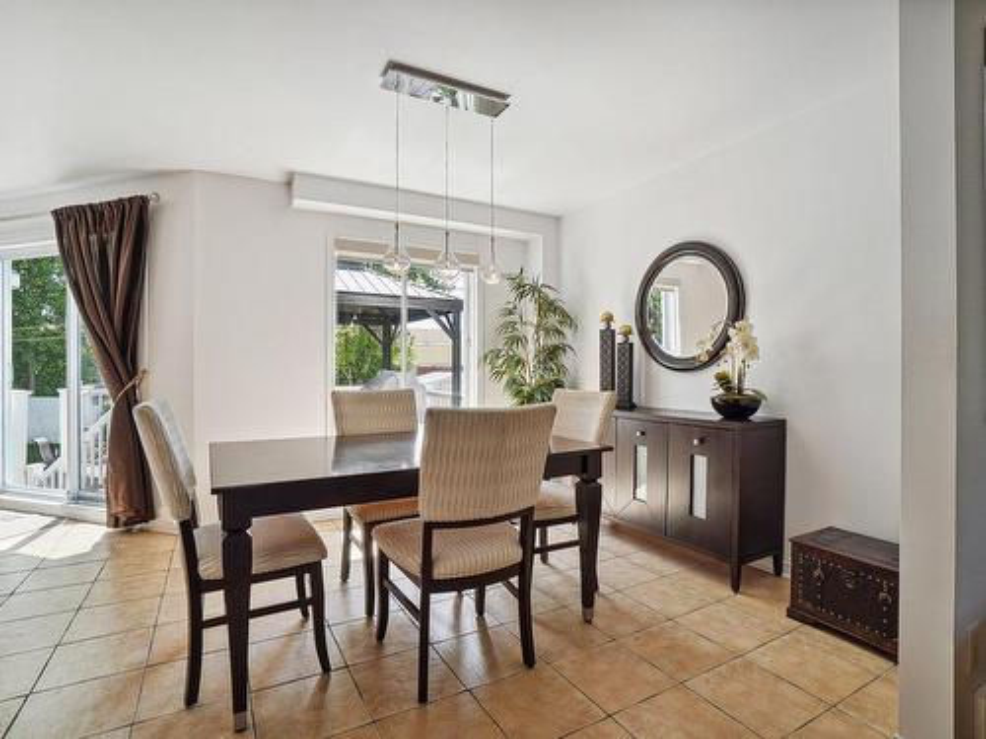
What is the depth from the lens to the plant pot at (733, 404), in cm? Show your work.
Edge pixels: (711, 405), (762, 402)
True span parallel to the image plane ≈ 27.6 cm
Span in the image = √((762 − 711)² + (405 − 402)²) = 51 px
Focal length ≈ 520 px
Distance from the camera = focal length × true span ÷ span in the image = 520 × 27.6 ÷ 51 = 281.4 cm
